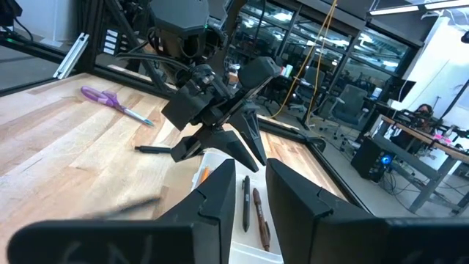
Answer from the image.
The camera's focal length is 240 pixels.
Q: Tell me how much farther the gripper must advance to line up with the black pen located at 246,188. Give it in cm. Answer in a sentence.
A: The along-axis distance from the fingertips to the black pen located at 246,188 works out to 27.4 cm.
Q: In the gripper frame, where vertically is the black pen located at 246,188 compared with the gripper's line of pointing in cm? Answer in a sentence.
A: Seen from the wrist camera, the black pen located at 246,188 sits off the gripper axis vertically, at 19.5 cm down.
